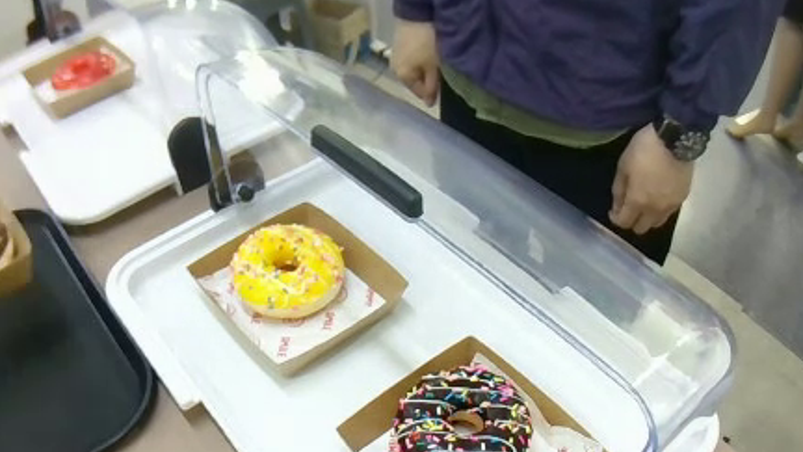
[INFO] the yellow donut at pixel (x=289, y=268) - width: 9.2cm
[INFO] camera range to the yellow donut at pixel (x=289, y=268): 58.6cm
